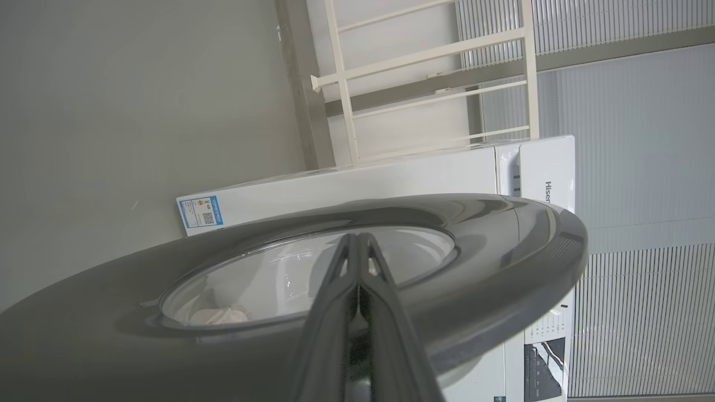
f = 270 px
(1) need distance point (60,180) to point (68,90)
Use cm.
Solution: 17.9
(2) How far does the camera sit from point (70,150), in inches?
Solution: 19.2
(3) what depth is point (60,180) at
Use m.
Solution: 0.469
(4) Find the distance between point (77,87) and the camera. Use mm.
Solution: 502
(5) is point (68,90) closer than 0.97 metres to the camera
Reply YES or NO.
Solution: YES
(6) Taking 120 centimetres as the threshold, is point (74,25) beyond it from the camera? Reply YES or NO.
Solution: NO
